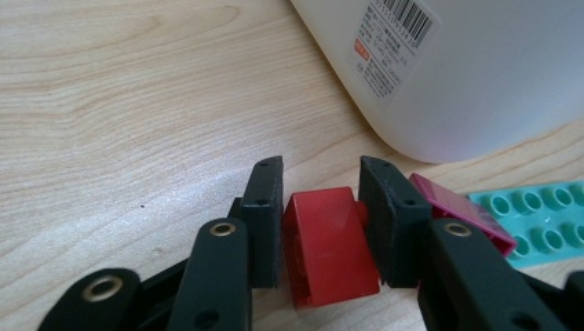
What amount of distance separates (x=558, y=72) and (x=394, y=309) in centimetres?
8.9

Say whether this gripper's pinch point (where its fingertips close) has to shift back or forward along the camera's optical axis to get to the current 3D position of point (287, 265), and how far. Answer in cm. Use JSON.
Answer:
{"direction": "back", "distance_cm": 2.2}

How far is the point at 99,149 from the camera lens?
11.7 centimetres

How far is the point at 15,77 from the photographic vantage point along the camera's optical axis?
12.5cm

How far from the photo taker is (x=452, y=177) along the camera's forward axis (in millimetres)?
139

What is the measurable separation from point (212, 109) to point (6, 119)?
0.258 ft

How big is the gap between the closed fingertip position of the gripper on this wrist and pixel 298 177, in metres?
0.015

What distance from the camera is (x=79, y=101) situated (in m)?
0.125

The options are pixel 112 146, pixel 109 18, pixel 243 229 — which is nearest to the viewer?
pixel 243 229

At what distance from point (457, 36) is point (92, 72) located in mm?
143

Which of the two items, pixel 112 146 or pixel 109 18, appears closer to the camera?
pixel 112 146

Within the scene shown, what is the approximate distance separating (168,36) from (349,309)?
0.148 metres

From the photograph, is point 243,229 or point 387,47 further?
point 387,47

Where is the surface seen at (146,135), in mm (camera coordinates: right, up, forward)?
(-60, 12, 123)

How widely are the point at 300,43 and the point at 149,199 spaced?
10.9 cm

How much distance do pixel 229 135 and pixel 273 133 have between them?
19mm

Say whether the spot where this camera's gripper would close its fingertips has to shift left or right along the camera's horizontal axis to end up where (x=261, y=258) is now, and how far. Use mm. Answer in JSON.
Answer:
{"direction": "left", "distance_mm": 17}

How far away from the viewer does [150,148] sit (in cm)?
12.1

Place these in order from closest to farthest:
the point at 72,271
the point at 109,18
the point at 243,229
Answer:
the point at 243,229 → the point at 72,271 → the point at 109,18

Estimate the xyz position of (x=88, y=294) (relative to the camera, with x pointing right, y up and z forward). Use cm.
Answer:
(-3.7, -2.4, 5.4)

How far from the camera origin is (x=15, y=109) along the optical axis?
119 mm

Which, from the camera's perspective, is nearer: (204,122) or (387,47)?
(387,47)

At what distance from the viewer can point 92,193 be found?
110 millimetres

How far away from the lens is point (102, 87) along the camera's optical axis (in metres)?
0.129

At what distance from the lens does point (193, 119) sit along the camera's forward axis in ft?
0.426

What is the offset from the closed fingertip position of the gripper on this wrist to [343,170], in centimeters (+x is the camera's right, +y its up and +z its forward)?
(1.3, 0.6, 1.7)

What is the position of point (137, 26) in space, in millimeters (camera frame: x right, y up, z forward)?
(-77, 69, 147)
